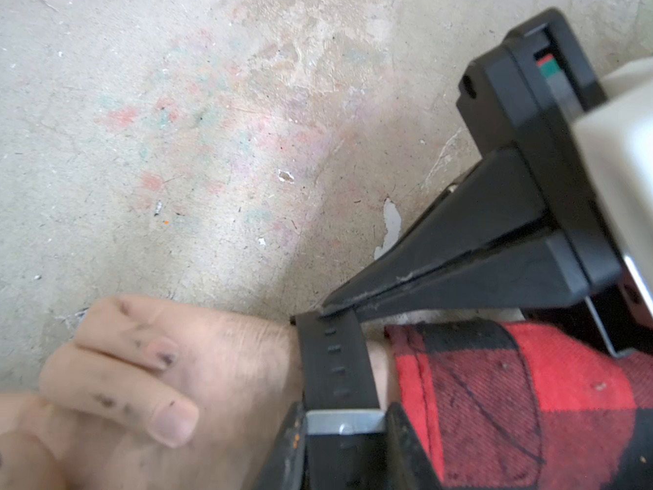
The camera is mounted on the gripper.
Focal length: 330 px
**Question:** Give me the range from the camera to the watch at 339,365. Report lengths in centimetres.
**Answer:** ~10.4 cm

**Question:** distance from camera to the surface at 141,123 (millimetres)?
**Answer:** ~203 mm

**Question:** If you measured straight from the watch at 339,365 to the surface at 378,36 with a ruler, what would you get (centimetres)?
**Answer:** ~20.8 cm

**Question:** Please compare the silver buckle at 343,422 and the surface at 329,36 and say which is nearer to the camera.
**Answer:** the silver buckle at 343,422

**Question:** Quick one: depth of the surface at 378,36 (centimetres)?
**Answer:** ~22.0 cm

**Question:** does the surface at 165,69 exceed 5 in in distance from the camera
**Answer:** yes

